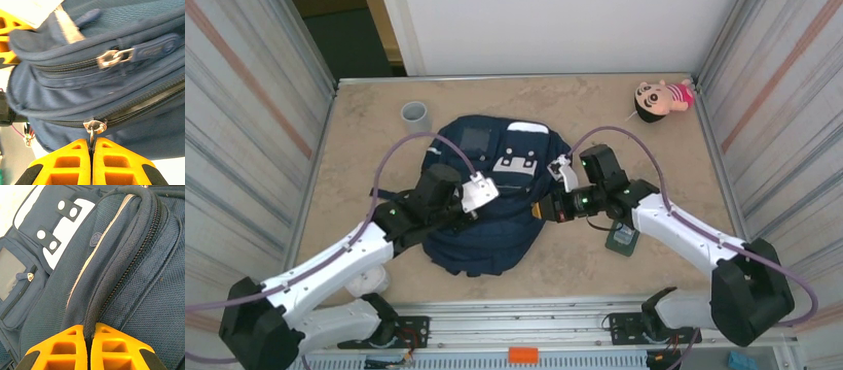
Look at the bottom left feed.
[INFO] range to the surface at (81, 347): 0.07 m
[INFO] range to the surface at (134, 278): 0.09 m
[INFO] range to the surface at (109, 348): 0.07 m
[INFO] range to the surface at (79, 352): 0.06 m
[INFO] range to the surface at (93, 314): 0.08 m
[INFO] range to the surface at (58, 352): 0.07 m
